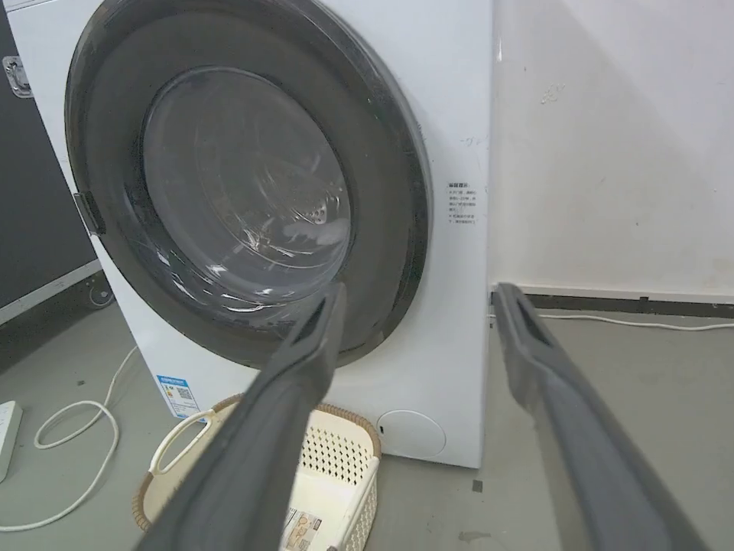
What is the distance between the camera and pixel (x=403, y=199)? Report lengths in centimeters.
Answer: ~37.6 cm.
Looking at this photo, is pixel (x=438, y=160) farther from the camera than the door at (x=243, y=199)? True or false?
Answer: False.
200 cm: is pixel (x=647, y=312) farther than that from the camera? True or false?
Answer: False.
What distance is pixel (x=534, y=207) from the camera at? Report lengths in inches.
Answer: ~34.9 in.
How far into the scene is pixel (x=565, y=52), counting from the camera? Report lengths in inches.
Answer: ~28.8 in.
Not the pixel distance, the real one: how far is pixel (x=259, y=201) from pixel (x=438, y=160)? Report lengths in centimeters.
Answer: ~25.8 cm.
